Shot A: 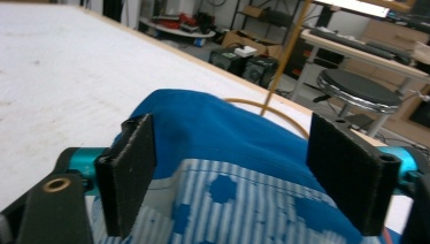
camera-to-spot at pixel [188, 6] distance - 9.7 ft
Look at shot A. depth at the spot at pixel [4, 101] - 0.8 ft
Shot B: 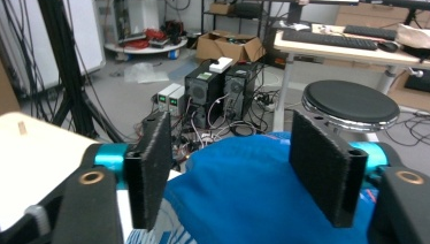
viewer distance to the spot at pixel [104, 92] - 7.0 ft
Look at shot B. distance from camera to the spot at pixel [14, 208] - 1.2 ft
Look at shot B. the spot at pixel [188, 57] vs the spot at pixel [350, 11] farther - The spot at pixel [188, 57]
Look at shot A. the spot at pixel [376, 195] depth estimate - 0.2 ft
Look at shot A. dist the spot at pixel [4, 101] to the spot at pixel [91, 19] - 1.4 ft
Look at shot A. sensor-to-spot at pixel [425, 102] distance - 6.8 ft
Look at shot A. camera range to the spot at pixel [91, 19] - 1.9 ft
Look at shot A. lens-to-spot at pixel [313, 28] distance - 5.0 ft
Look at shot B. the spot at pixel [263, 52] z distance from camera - 8.7 ft
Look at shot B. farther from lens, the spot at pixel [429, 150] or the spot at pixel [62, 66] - The spot at pixel [429, 150]
